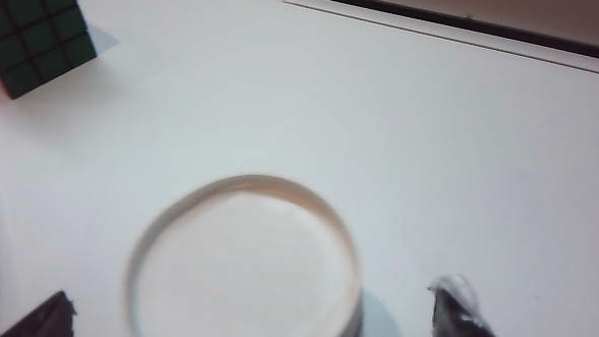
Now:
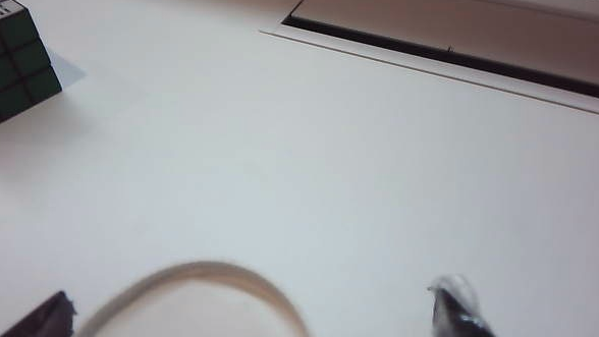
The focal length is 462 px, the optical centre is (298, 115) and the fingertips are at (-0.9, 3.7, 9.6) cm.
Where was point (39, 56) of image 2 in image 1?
[77, 21]
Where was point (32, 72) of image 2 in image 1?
[70, 37]
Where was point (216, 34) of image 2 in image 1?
[241, 4]
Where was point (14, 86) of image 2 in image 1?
[54, 48]
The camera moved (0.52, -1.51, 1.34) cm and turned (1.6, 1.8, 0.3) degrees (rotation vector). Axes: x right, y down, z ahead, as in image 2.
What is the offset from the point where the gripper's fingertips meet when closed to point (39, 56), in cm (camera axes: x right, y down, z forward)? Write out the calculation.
Same point in image 1: (77, 21)
Lens distortion: small
Without the rotation = (77, 21) rotated by (-1.6, -1.8, -0.3) degrees = (60, 34)
Disparity in y = 34 - 56 = -22 px
Pixels from centre = 34 - 115 = -81 px
Depth = (focal length × move down - pixels from centre × move ahead) / disparity = (462 × (-1.51) - (-81) × 1.34) / (-22) = (-697.62 - (-108.54)) / (-22) = -589.08 / (-22) = 26.8 cm
Right of the camera = (x - centre x) × depth / focal length = (39 - 298) × 26.8 / 462 = -15.0 cm
Down from the camera = (y - centre y) × depth / focal length = (56 - 115) × 26.8 / 462 = -3.4 cm
Offset = (right, down, depth) - fingertips = (-15.0, -3.4, 26.8) - (-0.9, 3.7, 9.6) = (-14.1, -7.1, 17.2) cm
Is that point where the fingertips would close? no
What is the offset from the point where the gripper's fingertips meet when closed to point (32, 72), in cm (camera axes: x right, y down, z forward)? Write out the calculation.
Same point in image 1: (70, 37)
Lens distortion: small
Without the rotation = (70, 37) rotated by (-1.6, -1.8, -0.3) degrees = (52, 50)
Disparity in y = 50 - 72 = -22 px
Pixels from centre = 50 - 115 = -65 px
Depth = (focal length × move down - pixels from centre × move ahead) / disparity = (462 × (-1.51) - (-65) × 1.34) / (-22) = (-697.62 - (-87.1)) / (-22) = -610.52 / (-22) = 27.8 cm
Right of the camera = (x - centre x) × depth / focal length = (32 - 298) × 27.8 / 462 = -16.0 cm
Down from the camera = (y - centre y) × depth / focal length = (72 - 115) × 27.8 / 462 = -2.6 cm
Offset = (right, down, depth) - fingertips = (-16.0, -2.6, 27.8) - (-0.9, 3.7, 9.6) = (-15.1, -6.3, 18.2) cm
Is that point where the fingertips would close? no
